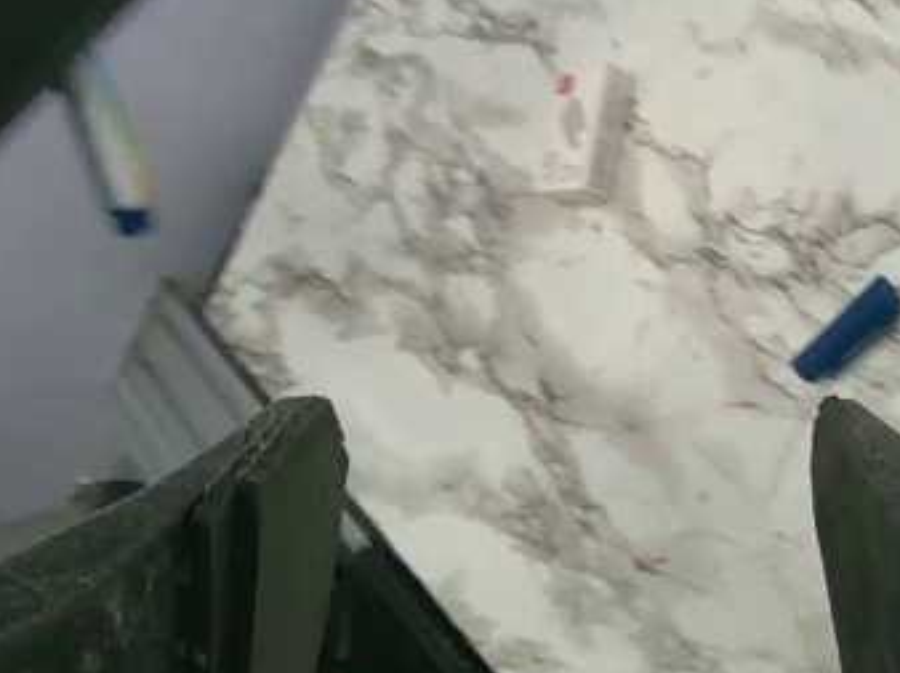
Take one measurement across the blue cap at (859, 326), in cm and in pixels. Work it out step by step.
Actual size ≈ 4.3 cm
Endpoints: (805, 381), (899, 287)
Apparent size = √((899 - 805)² + (381 - 287)²) = 133 px
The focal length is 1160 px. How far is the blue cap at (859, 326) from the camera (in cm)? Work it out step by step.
Depth = focal length · actual size / apparent size = 1160 · 4.3 / 133 = 37.5 cm
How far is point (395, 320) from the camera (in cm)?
54.6
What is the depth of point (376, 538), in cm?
51.9
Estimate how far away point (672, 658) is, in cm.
39.4
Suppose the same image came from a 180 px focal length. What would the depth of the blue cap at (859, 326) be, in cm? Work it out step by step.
Depth = focal length · actual size / apparent size = 180 · 4.3 / 133 = 5.8 cm
